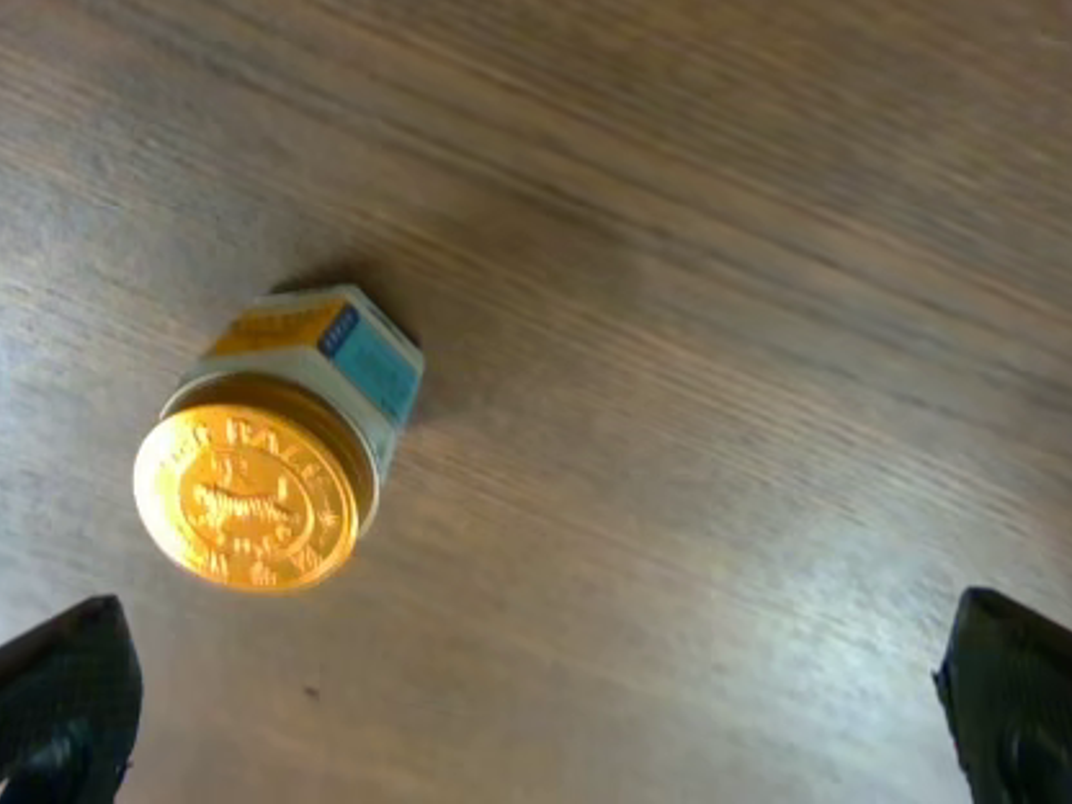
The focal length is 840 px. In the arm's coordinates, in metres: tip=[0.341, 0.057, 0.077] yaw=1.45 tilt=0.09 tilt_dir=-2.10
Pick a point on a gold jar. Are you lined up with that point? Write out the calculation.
Gold jar: pixel (269, 447)
Where the gripper would land: (583, 329)
Gap right in the image ≈ -0.048 m
Gap up in the image ≈ -0.002 m
Image right, in the arm's axes = (cos(yaw), sin(yaw)) = (cos(1.45), sin(1.45)) = (0.121, 0.993)
Image up, in the arm's axes = (-sin(yaw), cos(yaw)) = (-0.993, 0.121)
Move = gap right · image right + gap up · image up = -0.048 · (0.121, 0.993) + (-0.002) · (-0.993, 0.121) = (-0.004, -0.048) m
Goal = tip + move = (0.341, 0.057) + (-0.004, -0.048) = (0.337, 0.009) m
Length of the move = √((-0.004)² + (-0.048)²) = 0.048 m
Lined up (within 0.02 m)? 0.048 ≥ 0.02, so no
